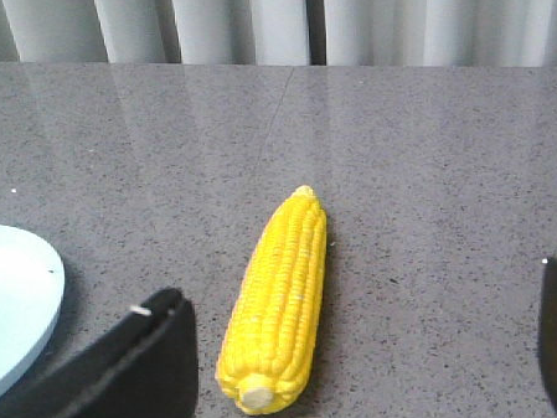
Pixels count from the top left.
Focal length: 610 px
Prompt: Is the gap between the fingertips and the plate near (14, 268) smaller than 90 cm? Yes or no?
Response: Yes.

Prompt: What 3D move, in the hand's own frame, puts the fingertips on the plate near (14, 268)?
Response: Left: 23.9 cm / down: 14.4 cm / forward: 26.6 cm.

